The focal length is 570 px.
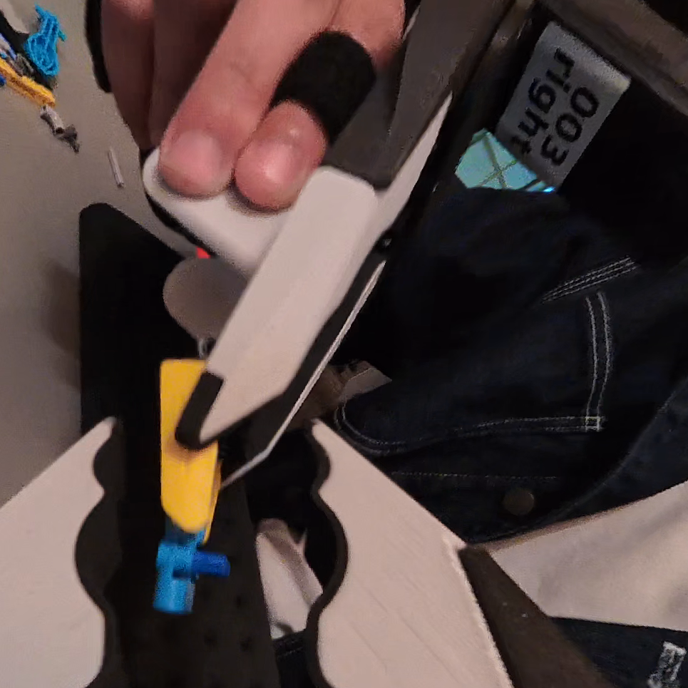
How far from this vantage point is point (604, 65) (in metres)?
0.20

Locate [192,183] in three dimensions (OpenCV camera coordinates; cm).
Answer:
(-3.7, -3.5, 14.0)

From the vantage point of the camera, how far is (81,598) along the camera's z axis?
0.230 feet

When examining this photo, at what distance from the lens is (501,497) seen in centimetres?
35.4

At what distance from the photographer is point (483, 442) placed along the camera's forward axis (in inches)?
14.50

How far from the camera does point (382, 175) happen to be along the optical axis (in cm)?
13.5

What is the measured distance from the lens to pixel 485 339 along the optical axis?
16.04 inches

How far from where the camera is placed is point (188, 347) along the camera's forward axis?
34.8 centimetres

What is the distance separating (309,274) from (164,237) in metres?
0.38

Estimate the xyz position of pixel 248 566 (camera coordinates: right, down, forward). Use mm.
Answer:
(-48, 111, 269)

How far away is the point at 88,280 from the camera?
1.047ft

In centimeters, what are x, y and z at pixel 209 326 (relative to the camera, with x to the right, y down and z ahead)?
(-4.5, -0.5, 18.6)

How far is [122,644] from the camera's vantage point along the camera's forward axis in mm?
182
